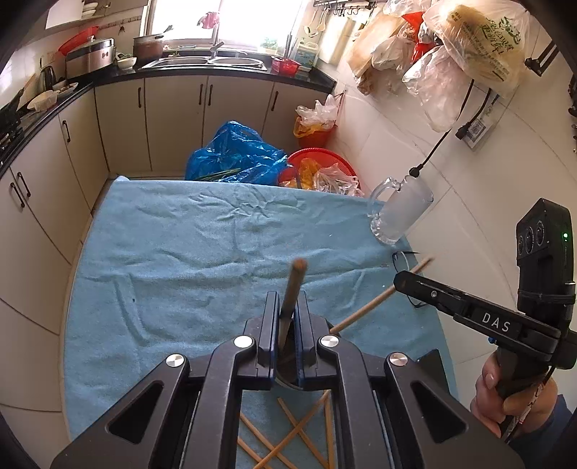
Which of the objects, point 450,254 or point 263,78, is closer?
point 450,254

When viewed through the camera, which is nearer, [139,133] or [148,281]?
[148,281]

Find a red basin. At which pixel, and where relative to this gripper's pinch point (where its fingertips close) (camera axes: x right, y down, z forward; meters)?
(323, 162), offset (0.151, -0.355, 0.734)

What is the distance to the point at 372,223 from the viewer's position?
49.2 centimetres

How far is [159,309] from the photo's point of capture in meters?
0.27

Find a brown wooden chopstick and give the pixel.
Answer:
(294,281)

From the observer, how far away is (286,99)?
1.08 metres

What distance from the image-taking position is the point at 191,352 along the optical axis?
24.6 cm

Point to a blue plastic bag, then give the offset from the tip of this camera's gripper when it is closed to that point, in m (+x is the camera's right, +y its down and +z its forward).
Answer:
[234,155], offset (-0.180, -0.328, 0.584)

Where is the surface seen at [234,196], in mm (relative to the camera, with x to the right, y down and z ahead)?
(-105, -88, 429)

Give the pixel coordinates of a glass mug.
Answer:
(400, 213)

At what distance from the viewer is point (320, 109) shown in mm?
933

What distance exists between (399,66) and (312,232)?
66.9 cm

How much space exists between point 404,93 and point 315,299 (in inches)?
30.07

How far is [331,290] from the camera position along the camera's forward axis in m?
0.36

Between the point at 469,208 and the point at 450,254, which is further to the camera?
the point at 450,254

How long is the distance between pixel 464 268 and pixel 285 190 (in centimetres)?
50.6

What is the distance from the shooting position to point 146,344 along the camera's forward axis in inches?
9.03

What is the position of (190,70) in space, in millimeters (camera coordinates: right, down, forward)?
(-499, -884, 818)

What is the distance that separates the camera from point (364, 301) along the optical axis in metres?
0.37

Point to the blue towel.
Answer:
(180, 253)

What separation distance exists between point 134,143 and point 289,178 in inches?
43.39
